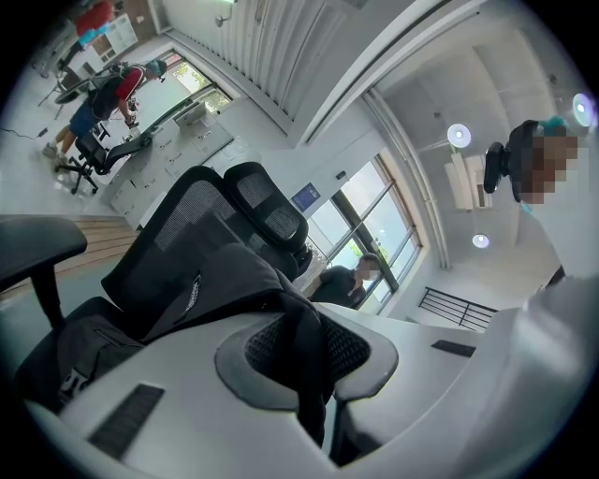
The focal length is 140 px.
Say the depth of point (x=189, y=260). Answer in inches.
14.5 inches
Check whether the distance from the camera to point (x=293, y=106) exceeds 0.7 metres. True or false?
true
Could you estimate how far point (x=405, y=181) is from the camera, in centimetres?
310.2 centimetres
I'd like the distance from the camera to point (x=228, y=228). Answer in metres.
0.435 metres
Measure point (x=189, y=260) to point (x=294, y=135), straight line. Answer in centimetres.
228.9 centimetres
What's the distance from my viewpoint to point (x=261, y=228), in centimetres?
49.1 centimetres
